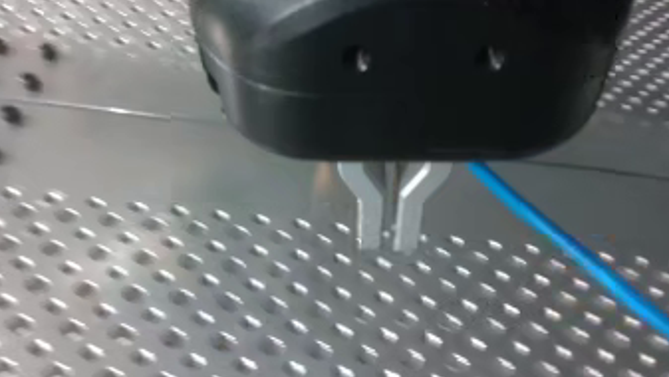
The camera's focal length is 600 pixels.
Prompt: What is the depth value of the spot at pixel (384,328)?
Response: Looks like 26.7 cm.

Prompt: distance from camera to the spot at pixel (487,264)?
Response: Estimated at 30.1 cm.

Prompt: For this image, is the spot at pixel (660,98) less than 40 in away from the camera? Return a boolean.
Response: true

